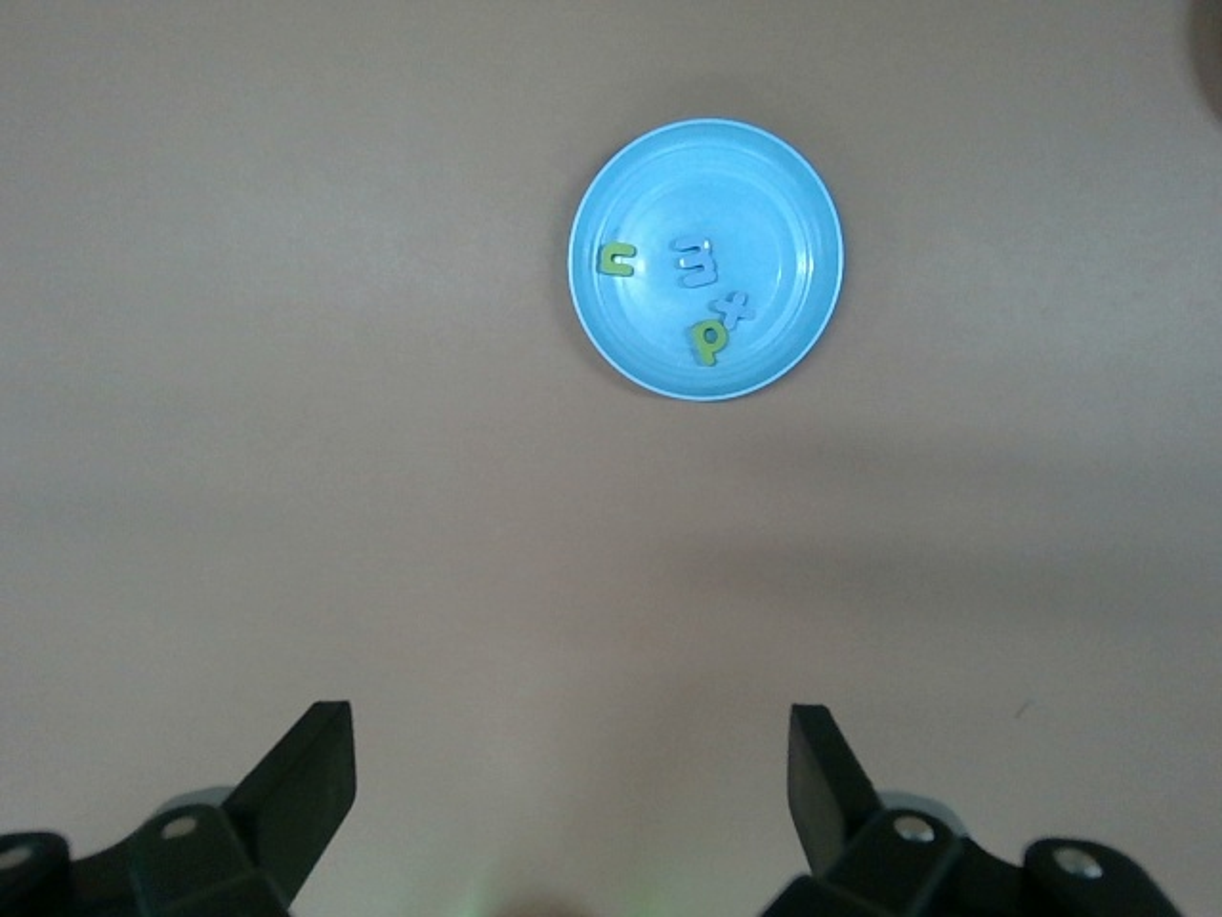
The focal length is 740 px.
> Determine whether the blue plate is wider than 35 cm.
no
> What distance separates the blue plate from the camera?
55.2 cm
